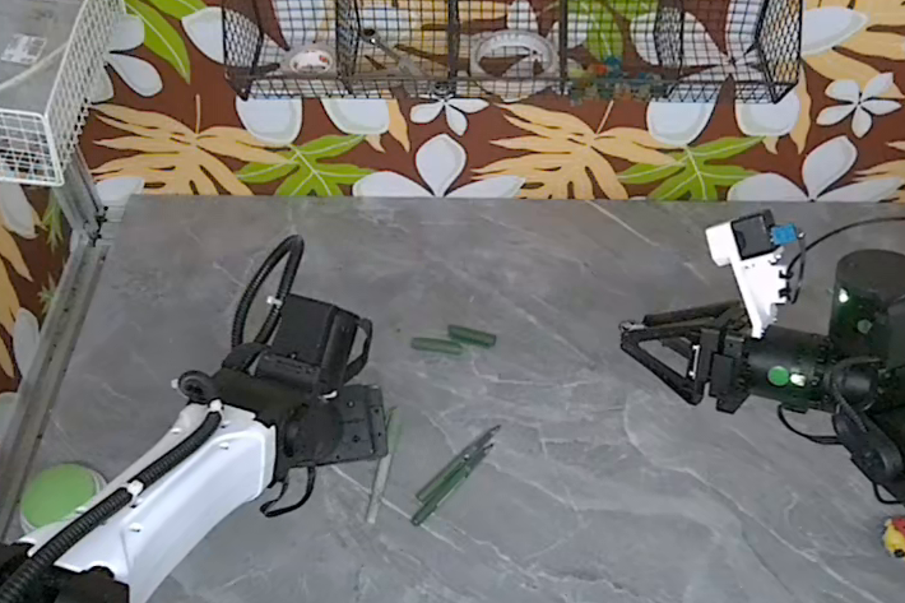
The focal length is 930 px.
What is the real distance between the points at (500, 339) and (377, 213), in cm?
26.4
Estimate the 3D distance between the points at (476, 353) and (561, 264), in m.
0.178
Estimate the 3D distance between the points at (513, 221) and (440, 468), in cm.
37.8
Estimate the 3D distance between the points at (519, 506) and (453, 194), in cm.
46.6
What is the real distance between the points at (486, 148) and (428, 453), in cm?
40.6
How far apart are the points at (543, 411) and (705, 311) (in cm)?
32.0
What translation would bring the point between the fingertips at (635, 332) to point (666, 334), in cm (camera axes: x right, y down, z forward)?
1.5, 0.1, -5.3
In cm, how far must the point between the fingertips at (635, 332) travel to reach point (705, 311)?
6.0
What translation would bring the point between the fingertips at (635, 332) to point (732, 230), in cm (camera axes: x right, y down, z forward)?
6.2, -7.9, -6.9
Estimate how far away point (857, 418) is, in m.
0.636
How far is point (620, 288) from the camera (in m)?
1.152
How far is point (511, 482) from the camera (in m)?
0.987
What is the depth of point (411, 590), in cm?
91.2
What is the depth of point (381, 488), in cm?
97.3
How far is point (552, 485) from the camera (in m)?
0.987
